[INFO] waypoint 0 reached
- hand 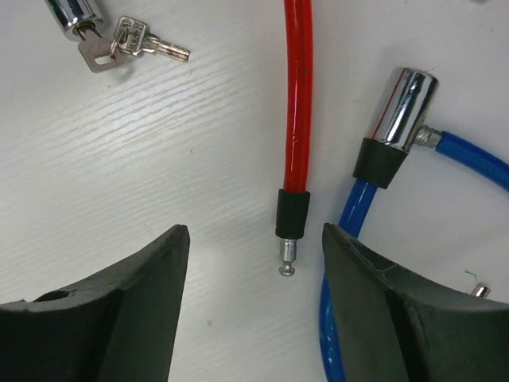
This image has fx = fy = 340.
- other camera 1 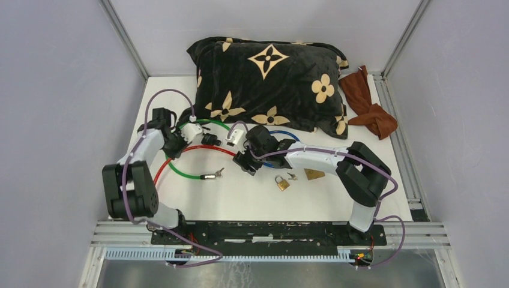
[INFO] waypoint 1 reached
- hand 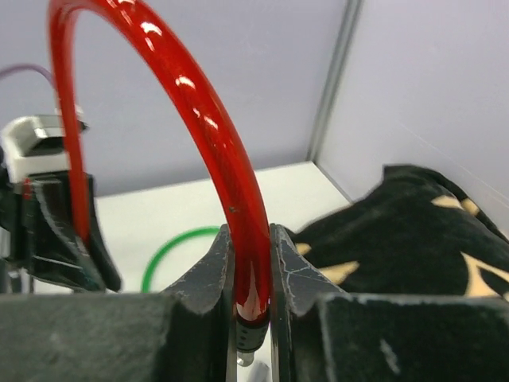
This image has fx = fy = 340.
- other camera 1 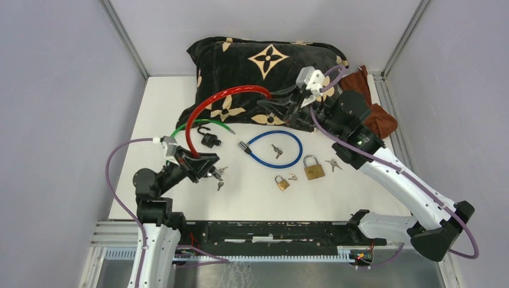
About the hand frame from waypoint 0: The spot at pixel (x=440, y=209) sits 0.197 metres from the camera.
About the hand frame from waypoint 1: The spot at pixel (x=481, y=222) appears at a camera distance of 0.590 metres.
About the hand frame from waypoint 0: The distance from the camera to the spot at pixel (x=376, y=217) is 0.198 metres.
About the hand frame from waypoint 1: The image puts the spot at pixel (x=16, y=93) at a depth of 0.612 metres.
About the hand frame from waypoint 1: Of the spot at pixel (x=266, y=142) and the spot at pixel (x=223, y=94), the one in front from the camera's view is the spot at pixel (x=223, y=94).
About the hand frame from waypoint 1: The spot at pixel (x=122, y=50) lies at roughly 0.640 metres from the camera.
